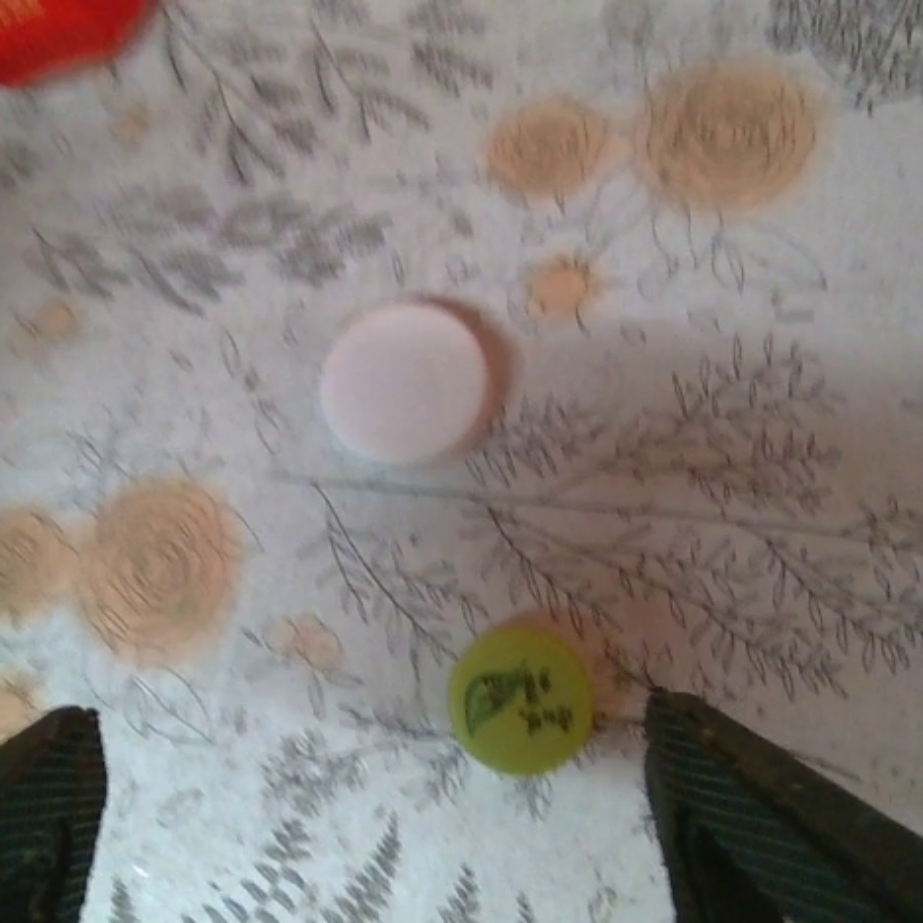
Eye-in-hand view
If the image were flipped top-to-bottom, would the red bottle at (20, 40) lie to the right or left of the yellow-green cap at (519, 691)?
1: right
2: left
-> 2: left
Moving the red bottle at (20, 40) which way, right or left, would make it less off-centre in the picture?
1: right
2: left
-> 1: right
